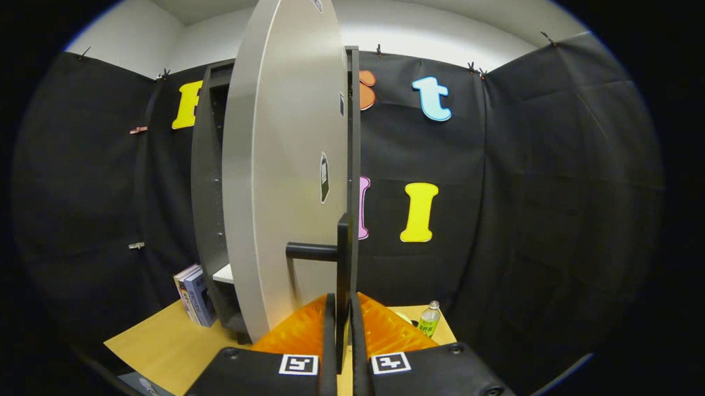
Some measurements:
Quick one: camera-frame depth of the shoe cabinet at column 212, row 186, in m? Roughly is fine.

Approximately 0.48 meters

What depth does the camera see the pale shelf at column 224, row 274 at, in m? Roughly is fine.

Approximately 0.47 meters

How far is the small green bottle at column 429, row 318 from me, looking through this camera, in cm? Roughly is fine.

Approximately 49 centimeters

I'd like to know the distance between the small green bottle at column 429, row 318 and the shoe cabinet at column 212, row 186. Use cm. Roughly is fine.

Approximately 69 centimeters

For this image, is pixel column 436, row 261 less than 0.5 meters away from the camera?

No

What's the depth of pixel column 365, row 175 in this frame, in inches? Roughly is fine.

Approximately 33 inches

